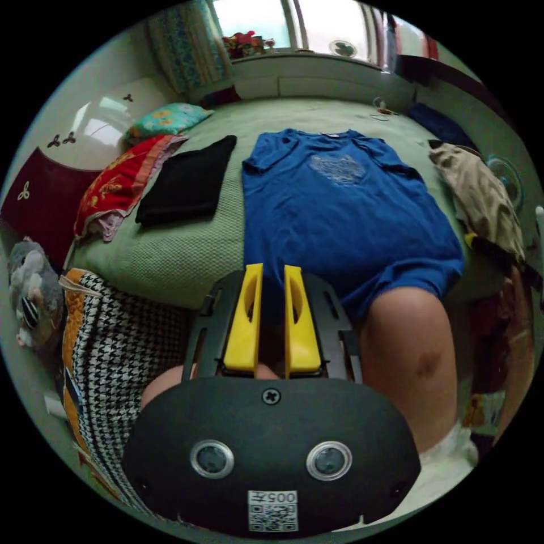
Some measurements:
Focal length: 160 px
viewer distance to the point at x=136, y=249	29.7cm
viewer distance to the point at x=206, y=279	27.6cm
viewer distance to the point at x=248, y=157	32.7cm
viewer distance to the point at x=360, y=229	24.5cm
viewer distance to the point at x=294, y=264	24.2cm
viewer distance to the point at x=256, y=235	27.0cm
